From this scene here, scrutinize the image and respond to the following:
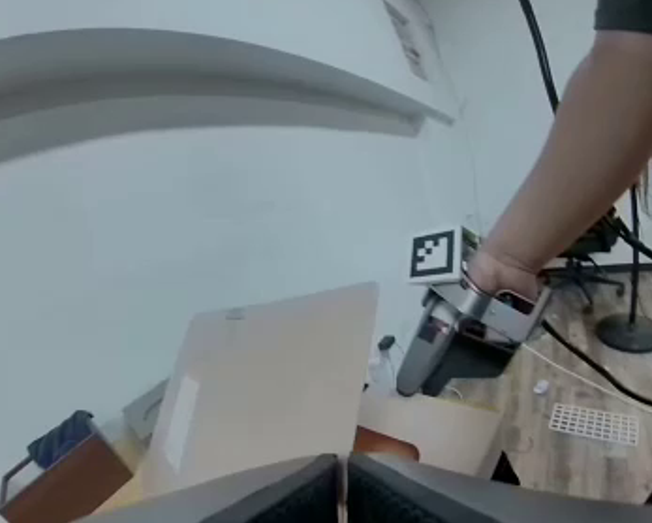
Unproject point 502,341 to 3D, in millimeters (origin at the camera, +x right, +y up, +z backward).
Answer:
(181, -76, -251)

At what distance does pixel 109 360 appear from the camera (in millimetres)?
470

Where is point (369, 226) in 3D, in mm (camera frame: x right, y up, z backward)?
(183, 151, -1215)

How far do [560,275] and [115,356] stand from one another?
2.543 m

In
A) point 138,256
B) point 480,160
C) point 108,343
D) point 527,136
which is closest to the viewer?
point 108,343

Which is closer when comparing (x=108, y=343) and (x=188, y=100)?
(x=108, y=343)

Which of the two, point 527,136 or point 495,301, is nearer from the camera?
point 495,301

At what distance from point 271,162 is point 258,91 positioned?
249 mm

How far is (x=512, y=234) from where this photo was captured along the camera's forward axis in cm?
25.9

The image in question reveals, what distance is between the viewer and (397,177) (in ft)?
4.856

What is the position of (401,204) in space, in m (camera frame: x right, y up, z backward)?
(0.388, 0.306, -1.467)

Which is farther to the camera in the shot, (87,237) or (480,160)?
(480,160)

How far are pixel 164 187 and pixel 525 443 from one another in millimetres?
1449

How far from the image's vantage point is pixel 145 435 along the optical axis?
34.3 centimetres

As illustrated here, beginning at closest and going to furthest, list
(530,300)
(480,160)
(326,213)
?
1. (530,300)
2. (326,213)
3. (480,160)

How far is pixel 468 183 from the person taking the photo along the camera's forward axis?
7.198ft

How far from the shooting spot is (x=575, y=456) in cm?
64.6

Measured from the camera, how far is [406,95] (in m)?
1.361

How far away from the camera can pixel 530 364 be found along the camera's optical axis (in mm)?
1199

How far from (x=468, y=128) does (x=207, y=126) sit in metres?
2.132

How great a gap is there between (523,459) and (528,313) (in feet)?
3.243

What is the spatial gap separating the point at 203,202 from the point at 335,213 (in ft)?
1.641

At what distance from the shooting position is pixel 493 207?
7.112 feet
